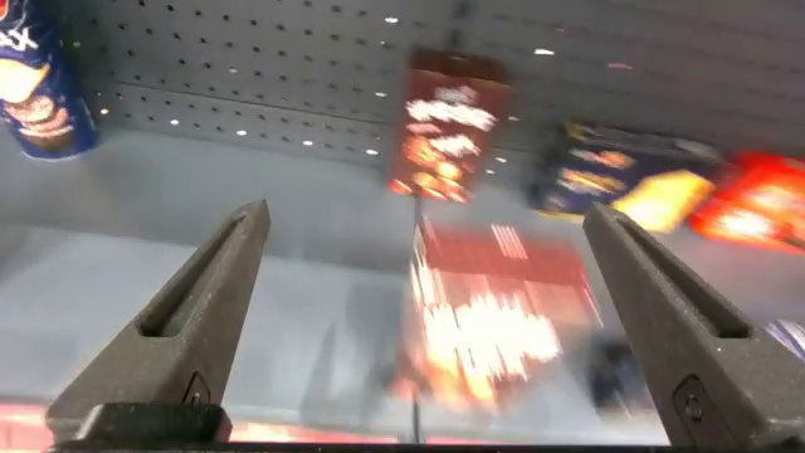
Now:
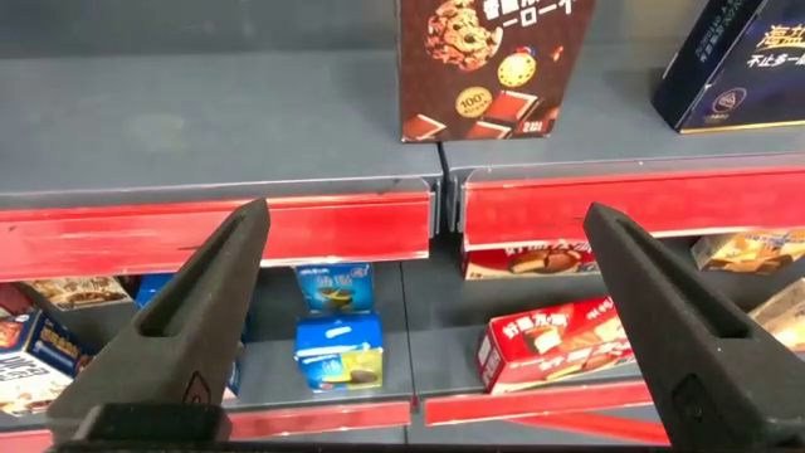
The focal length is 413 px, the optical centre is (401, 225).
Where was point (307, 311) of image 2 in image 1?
hidden
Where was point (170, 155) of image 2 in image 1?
hidden
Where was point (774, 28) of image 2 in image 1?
hidden
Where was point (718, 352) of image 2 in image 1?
on the gripper
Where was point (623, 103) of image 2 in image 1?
[564, 377]
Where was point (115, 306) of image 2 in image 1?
hidden
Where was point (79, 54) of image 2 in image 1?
[147, 237]
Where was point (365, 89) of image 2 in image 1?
[369, 323]
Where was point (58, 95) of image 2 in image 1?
[127, 285]
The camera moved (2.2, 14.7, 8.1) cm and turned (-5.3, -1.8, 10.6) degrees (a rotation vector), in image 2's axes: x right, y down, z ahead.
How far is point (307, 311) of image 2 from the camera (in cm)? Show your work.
Same point in image 1: hidden, so can't triangulate
Depth by eye: about 60.8 cm
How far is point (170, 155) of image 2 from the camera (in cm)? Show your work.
Same point in image 1: hidden, so can't triangulate
Depth by eye: about 23.7 cm
